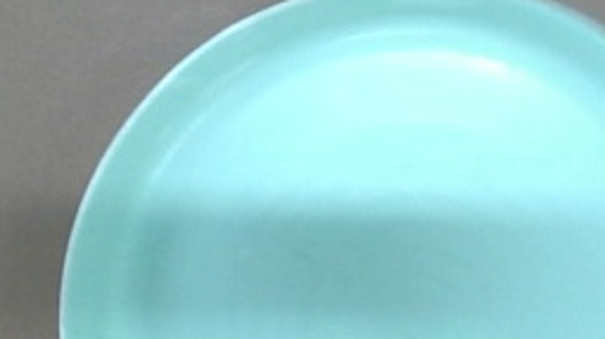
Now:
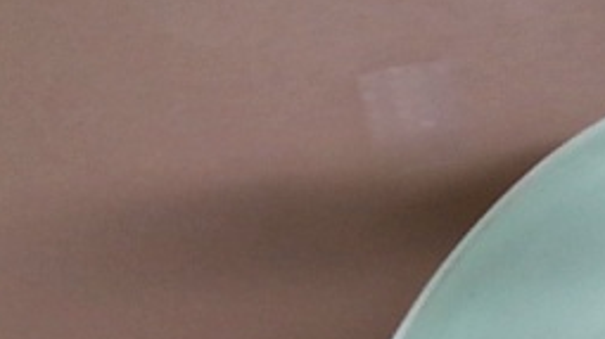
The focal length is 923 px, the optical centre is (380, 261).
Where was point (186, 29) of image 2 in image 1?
out of view
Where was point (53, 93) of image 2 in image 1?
out of view
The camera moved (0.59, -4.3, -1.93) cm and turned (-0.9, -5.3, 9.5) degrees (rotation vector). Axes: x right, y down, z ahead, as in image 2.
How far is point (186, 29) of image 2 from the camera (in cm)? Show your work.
In image 1: out of view, so can't triangulate
Estimated depth ≈ 25.9 cm
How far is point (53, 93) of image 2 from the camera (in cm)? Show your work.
In image 1: out of view, so can't triangulate
Estimated depth ≈ 26.4 cm
